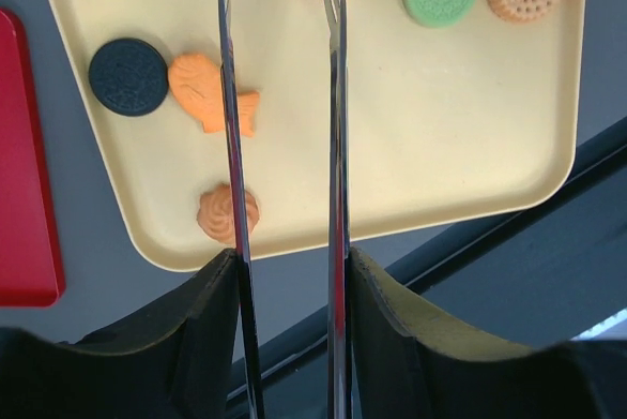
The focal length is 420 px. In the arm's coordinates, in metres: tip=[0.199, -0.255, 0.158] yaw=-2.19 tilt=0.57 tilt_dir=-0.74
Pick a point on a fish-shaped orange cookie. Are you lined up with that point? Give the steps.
Fish-shaped orange cookie: pixel (204, 91)
Going straight down, the gripper lands at: (279, 167)
Gap right in the image ≈ -0.045 m
Gap up in the image ≈ 0.053 m
Image right, in the arm's axes = (cos(yaw), sin(yaw)) = (cos(-2.19), sin(-2.19)) = (-0.580, -0.814)
Image up, in the arm's axes = (-sin(yaw), cos(yaw)) = (0.814, -0.580)
Move = gap right × image right + gap up × image up = -0.045 × (-0.580, -0.814) + 0.053 × (0.814, -0.580) = (0.069, 0.006) m
Goal = tip + move = (0.199, -0.255) + (0.069, 0.006) = (0.268, -0.249) m
Length of the move = √(0.069² + 0.006²) = 0.069 m
Lined up (within 0.02 m)? 0.069 ≥ 0.02, so no
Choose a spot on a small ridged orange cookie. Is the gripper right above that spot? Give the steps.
Small ridged orange cookie: pixel (215, 214)
Going straight down, the gripper lands at: (279, 167)
Gap right in the image ≈ -0.044 m
Gap up in the image ≈ -0.029 m
Image right, in the arm's axes = (cos(yaw), sin(yaw)) = (cos(-2.19), sin(-2.19)) = (-0.580, -0.814)
Image up, in the arm's axes = (-sin(yaw), cos(yaw)) = (0.814, -0.580)
Move = gap right × image right + gap up × image up = -0.044 × (-0.580, -0.814) + (-0.029) × (0.814, -0.580) = (0.002, 0.053) m
Goal = tip + move = (0.199, -0.255) + (0.002, 0.053) = (0.201, -0.202) m
Length of the move = √(0.002² + 0.053²) = 0.053 m
Lined up (within 0.02 m)? 0.053 ≥ 0.02, so no
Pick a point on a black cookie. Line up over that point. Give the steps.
Black cookie: pixel (130, 76)
Going straight down, the gripper lands at: (279, 167)
Gap right in the image ≈ -0.090 m
Gap up in the image ≈ 0.062 m
Image right, in the arm's axes = (cos(yaw), sin(yaw)) = (cos(-2.19), sin(-2.19)) = (-0.580, -0.814)
Image up, in the arm's axes = (-sin(yaw), cos(yaw)) = (0.814, -0.580)
Move = gap right × image right + gap up × image up = -0.090 × (-0.580, -0.814) + 0.062 × (0.814, -0.580) = (0.103, 0.037) m
Goal = tip + move = (0.199, -0.255) + (0.103, 0.037) = (0.302, -0.218) m
Length of the move = √(0.103² + 0.037²) = 0.109 m
Lined up before moving (within 0.02 m)? 0.109 ≥ 0.02, so no
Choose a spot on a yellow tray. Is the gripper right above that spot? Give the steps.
Yellow tray: pixel (456, 161)
Going straight down, the gripper lands at: (279, 167)
Gap right in the image ≈ 0.124 m
Gap up in the image ≈ 0.001 m
Image right, in the arm's axes = (cos(yaw), sin(yaw)) = (cos(-2.19), sin(-2.19)) = (-0.580, -0.814)
Image up, in the arm's axes = (-sin(yaw), cos(yaw)) = (0.814, -0.580)
Move = gap right × image right + gap up × image up = 0.124 × (-0.580, -0.814) + 0.001 × (0.814, -0.580) = (-0.071, -0.102) m
Goal = tip + move = (0.199, -0.255) + (-0.071, -0.102) = (0.128, -0.357) m
Length of the move = √((-0.071)² + (-0.102)²) = 0.124 m
Lined up (within 0.02 m)? 0.124 ≥ 0.02, so no
